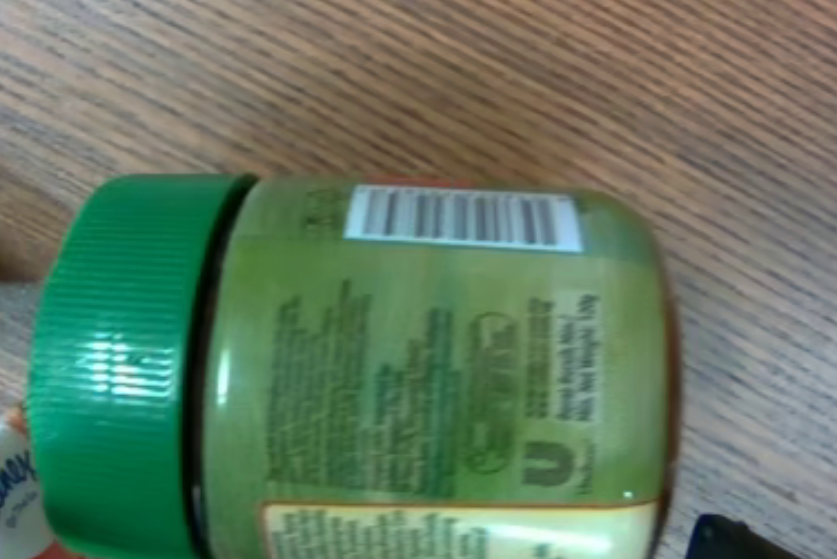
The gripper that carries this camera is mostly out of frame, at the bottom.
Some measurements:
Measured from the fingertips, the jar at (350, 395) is 0.026 m away.
